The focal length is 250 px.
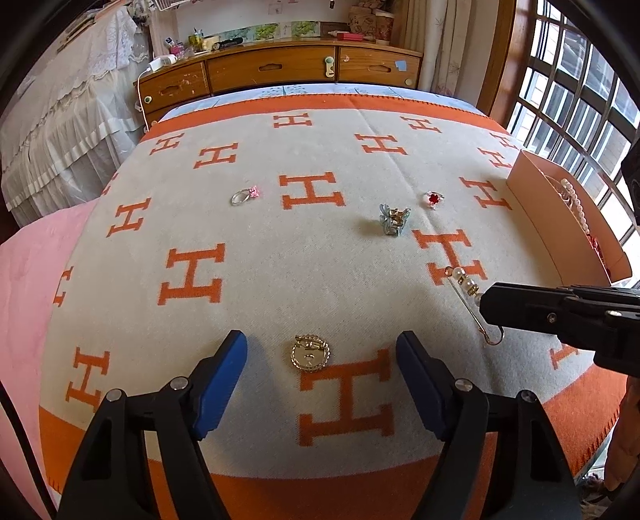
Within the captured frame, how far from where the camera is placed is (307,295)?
0.14m

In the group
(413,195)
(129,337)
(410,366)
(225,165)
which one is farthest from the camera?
(225,165)

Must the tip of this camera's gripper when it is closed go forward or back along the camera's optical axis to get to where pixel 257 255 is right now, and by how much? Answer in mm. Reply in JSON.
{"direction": "forward", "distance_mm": 21}

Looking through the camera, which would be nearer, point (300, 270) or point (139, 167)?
point (300, 270)

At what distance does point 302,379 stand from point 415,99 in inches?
18.90

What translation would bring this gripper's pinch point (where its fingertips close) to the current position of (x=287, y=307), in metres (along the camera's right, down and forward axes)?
(-0.017, -0.015, 0.003)

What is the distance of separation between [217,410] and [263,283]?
80 mm

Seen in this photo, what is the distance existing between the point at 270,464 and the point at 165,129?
17.13 inches

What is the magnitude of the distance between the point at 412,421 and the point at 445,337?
50mm

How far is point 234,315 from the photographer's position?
13.0 centimetres

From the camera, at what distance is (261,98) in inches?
12.64

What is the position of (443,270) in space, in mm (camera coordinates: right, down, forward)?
(82, -1, 146)

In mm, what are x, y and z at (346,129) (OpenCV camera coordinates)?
(32, -165, 249)

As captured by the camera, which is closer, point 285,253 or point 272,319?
point 272,319

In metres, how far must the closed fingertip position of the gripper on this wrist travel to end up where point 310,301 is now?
0.02

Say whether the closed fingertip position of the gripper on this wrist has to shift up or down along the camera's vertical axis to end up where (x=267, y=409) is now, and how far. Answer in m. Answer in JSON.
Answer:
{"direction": "down", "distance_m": 0.032}

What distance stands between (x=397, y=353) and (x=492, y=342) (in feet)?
0.22

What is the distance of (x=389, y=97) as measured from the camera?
0.33 meters

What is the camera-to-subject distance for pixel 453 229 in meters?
0.17

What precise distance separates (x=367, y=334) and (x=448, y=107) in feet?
1.50

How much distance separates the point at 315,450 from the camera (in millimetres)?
93

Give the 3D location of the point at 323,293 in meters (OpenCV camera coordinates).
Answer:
(0.003, 0.012, 0.138)

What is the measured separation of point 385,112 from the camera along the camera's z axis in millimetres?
289

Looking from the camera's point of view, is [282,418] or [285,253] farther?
[285,253]

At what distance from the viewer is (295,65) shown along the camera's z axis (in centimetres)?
67.6

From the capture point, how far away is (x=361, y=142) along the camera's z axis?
231mm

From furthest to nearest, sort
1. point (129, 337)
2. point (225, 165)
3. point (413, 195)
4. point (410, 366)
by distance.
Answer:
point (225, 165) > point (413, 195) > point (129, 337) > point (410, 366)
